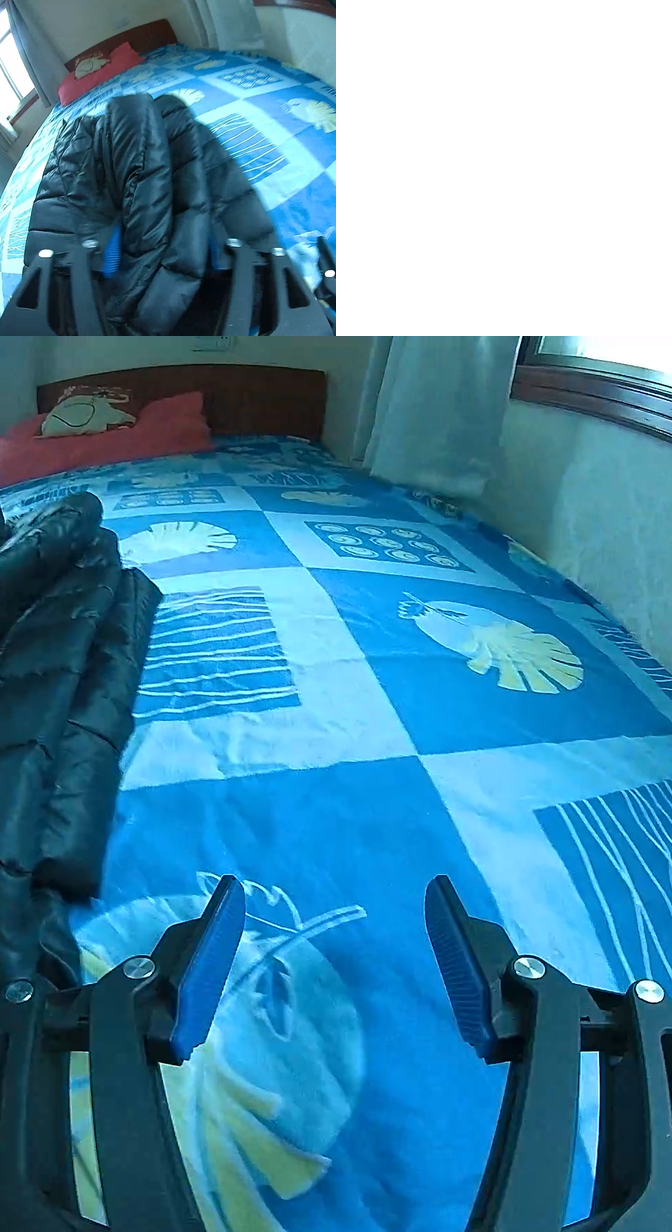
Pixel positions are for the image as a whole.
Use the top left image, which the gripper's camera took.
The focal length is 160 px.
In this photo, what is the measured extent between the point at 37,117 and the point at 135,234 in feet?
7.096

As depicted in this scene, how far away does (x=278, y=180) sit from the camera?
0.162 metres

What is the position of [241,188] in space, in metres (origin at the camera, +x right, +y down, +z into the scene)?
(0.080, 0.021, 0.157)

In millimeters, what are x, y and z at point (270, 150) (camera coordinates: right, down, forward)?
(147, -27, 194)

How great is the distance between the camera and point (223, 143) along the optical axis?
0.231 meters

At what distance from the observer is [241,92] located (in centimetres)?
31.5

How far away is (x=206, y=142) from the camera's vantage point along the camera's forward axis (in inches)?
7.99

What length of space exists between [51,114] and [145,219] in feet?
4.953

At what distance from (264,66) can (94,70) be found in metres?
1.246

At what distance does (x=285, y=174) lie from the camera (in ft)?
0.534

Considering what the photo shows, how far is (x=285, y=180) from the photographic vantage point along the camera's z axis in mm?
158

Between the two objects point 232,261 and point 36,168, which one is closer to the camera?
point 232,261

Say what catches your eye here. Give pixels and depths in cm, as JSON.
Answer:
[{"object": "black puffer jacket", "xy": [135, 165], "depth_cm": 13.2}]

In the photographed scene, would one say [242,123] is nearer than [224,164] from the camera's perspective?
No

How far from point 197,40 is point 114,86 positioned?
2.559 ft

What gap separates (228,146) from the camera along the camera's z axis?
22.4 cm

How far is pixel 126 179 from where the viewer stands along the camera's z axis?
0.436 feet

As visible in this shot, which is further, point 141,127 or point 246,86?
point 246,86
